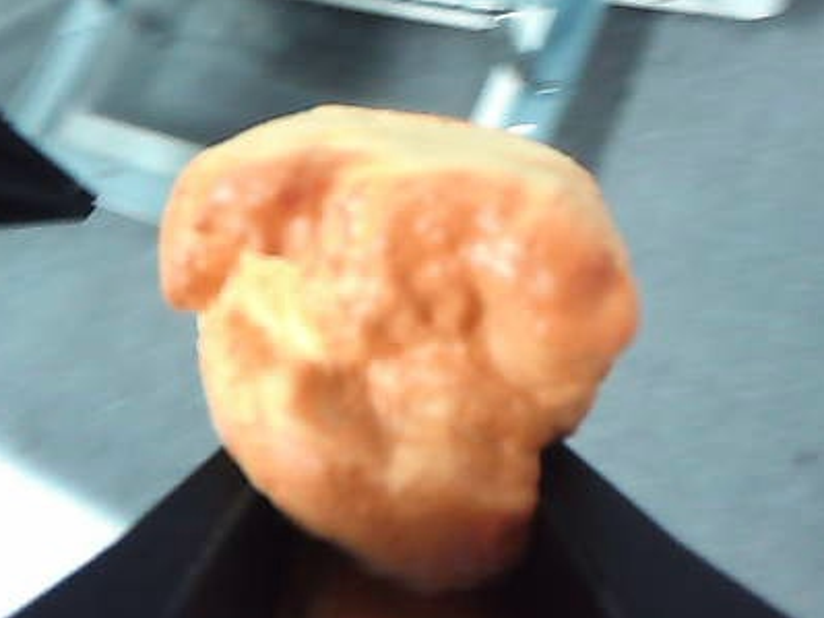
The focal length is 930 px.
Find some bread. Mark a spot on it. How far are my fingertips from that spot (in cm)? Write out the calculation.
Where the fingertips would meet: at (395, 431), depth: about 12.3 cm
Bread: at (397, 335), depth: about 8.5 cm
Forward = object depth - fingertip depth = 8.5 - 12.3 = -3.8 cm
Right of the fingertips: about 0.0 cm
Down from the fingertips: about -1.8 cm
Straight-line distance = sqrt(forward^2 + right^2 + down^2) = sqrt((-3.8)^2 + 0.0^2 + (-1.8)^2) = 4.2 cm
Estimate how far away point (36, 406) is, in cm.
47.3
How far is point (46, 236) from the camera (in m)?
0.52
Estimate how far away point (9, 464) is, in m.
0.47
